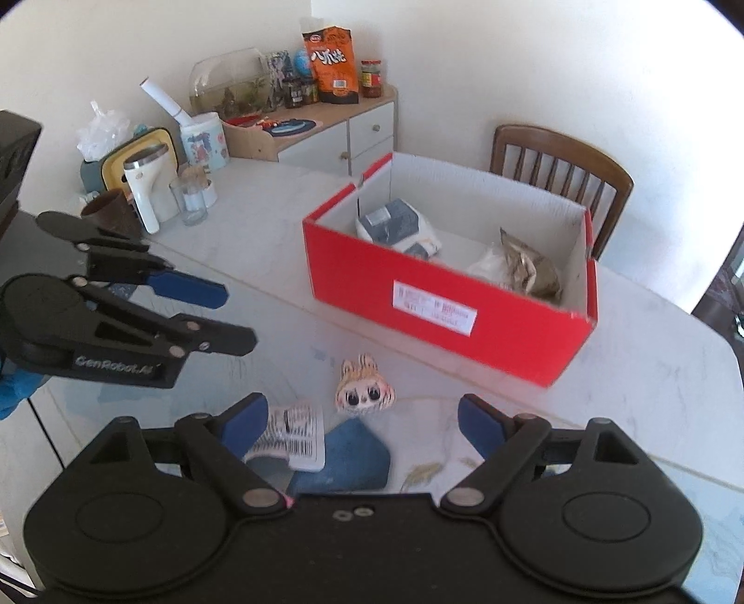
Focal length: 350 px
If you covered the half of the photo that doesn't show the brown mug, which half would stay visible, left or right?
left

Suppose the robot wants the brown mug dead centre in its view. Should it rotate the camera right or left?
left

